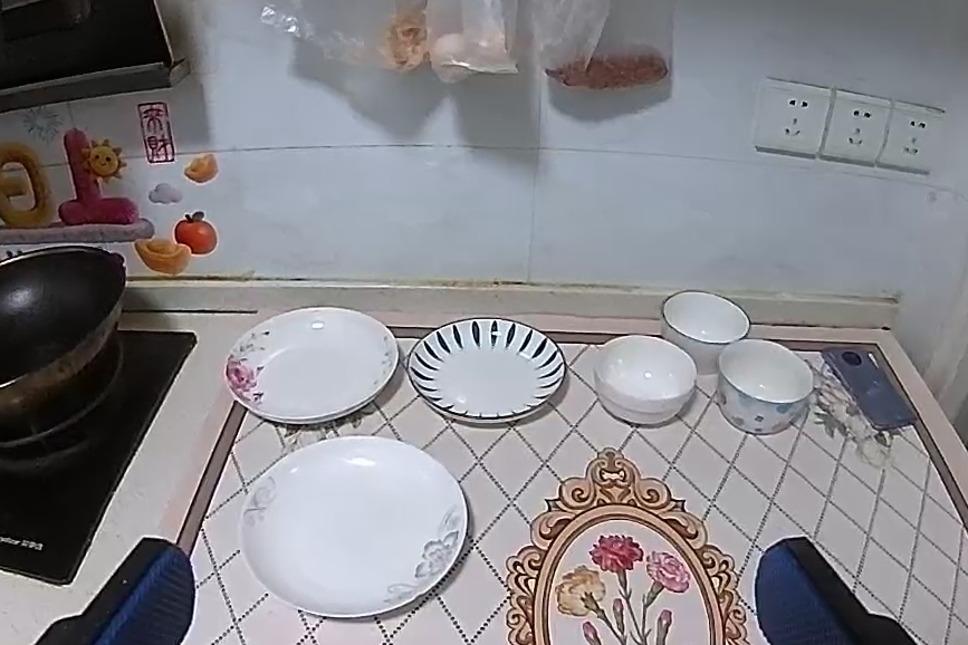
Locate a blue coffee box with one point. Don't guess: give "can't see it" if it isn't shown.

can't see it

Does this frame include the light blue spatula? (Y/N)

N

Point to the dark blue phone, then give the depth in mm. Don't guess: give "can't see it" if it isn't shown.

(868, 388), 783 mm

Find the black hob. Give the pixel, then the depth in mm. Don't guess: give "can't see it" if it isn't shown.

(22, 500), 620 mm

